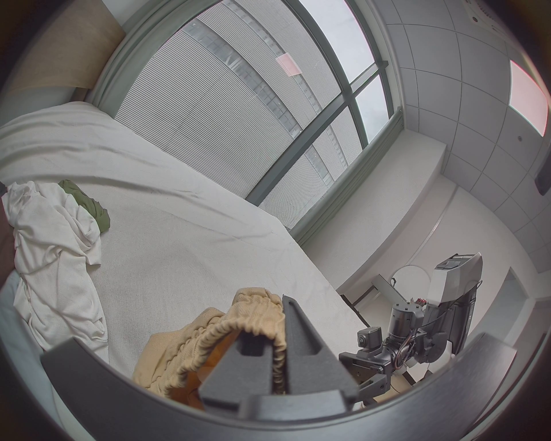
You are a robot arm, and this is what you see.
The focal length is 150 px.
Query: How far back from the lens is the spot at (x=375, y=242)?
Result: Its depth is about 163 centimeters.
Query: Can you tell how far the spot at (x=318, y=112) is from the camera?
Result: Roughly 131 centimeters.
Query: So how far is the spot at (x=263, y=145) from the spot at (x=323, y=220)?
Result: Best guess: 126 centimeters.
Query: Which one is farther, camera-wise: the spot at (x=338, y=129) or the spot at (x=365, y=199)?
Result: It's the spot at (x=365, y=199).
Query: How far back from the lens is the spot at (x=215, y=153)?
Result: Maybe 109 centimeters.
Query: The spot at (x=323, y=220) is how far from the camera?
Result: Maybe 198 centimeters.
